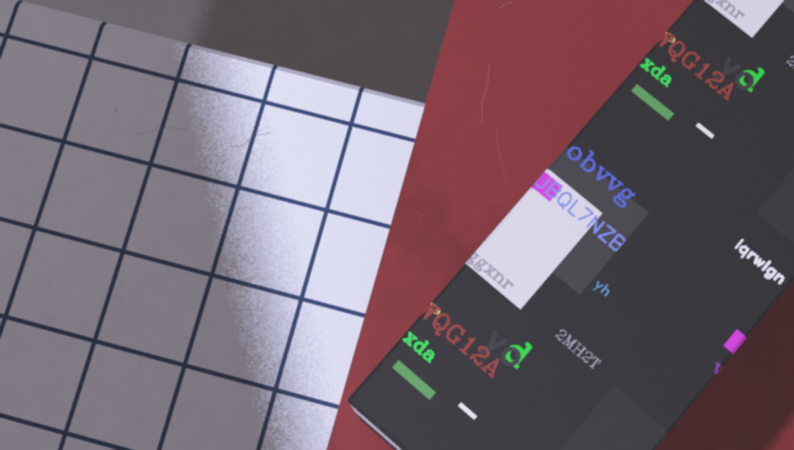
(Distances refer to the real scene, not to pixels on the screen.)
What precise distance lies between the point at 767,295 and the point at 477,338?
0.236ft

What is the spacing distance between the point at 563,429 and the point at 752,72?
0.338 feet

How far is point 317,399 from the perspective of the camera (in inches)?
15.98

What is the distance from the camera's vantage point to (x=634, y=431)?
304 mm

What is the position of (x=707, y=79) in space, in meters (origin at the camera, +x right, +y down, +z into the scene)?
(0.079, -0.037, 0.322)

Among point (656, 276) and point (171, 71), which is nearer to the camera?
point (656, 276)

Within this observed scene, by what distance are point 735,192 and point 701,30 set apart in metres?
0.043

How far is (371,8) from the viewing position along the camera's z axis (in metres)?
1.351

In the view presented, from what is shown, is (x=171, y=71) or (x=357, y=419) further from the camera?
(x=171, y=71)

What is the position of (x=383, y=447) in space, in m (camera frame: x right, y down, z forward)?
(-0.004, 0.070, 0.401)

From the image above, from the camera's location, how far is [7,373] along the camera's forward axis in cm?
40.8

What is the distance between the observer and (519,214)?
316 mm

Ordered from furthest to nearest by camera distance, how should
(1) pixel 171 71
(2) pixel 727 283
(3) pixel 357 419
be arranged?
(1) pixel 171 71 → (3) pixel 357 419 → (2) pixel 727 283

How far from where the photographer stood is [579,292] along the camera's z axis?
31.1 cm

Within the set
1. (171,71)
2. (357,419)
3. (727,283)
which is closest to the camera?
(727,283)

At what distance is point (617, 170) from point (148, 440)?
0.180 m

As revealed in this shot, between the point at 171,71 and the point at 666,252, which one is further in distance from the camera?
the point at 171,71

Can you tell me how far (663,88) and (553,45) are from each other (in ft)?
0.361

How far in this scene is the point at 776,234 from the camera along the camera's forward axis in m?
0.314

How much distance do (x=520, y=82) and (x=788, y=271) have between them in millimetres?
139

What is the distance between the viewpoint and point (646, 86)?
322 millimetres

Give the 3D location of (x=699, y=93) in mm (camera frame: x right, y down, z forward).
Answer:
(77, -33, 322)

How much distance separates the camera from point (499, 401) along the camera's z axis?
1.004 feet
